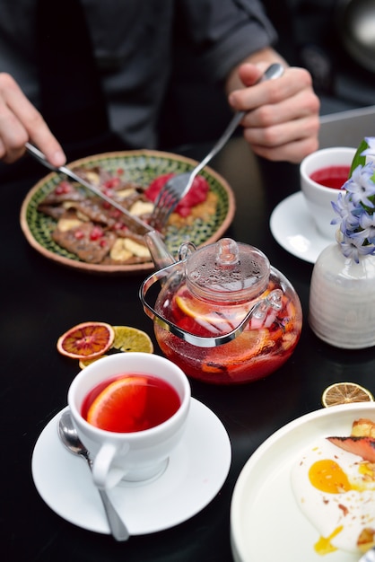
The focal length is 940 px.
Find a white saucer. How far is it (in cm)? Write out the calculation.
Location: (130, 499)
Opposite edges: (39, 492), (229, 467)
Span in the image = √((229 − 39)² + (492 − 467)²) = 192 px
Actual span ≈ 15.3 cm
Depth = focal length × actual span / span in the image = 940 × 15.3 / 192 = 74.9 cm
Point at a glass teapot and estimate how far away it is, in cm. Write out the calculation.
Location: (222, 311)
Opposite edges: (146, 241), (290, 355)
Span in the image = √((290 − 146)² + (355 − 241)²) = 184 px
Actual span ≈ 16.2 cm
Depth = focal length × actual span / span in the image = 940 × 16.2 / 184 = 82.8 cm
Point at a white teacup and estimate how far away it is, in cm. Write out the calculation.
Location: (132, 444)
Opposite edges: (125, 480), (135, 353)
Span in the image = √((135 − 125)² + (480 − 353)²) = 127 px
Actual span ≈ 9.9 cm
Depth = focal length × actual span / span in the image = 940 × 9.9 / 127 = 73.3 cm
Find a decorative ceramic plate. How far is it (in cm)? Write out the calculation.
Location: (143, 177)
Opposite edges: (21, 222), (232, 193)
Span in the image = √((232 − 21)² + (222 − 193)²) = 213 px
Actual span ≈ 25.0 cm
Depth = focal length × actual span / span in the image = 940 × 25.0 / 213 = 110.3 cm
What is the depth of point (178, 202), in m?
1.080
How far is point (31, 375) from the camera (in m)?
0.884
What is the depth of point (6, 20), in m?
1.327
